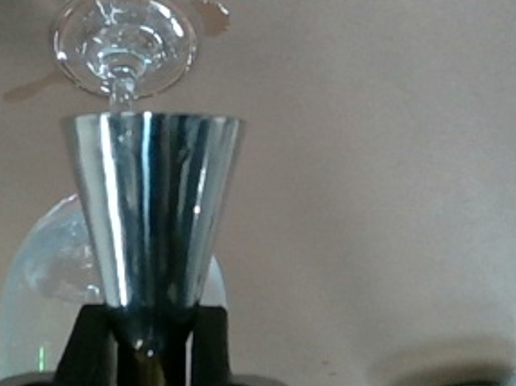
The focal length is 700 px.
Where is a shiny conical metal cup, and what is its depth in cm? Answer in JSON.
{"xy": [150, 170], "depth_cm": 13.7}
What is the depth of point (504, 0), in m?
0.329
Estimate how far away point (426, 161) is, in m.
0.412
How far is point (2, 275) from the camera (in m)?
0.479
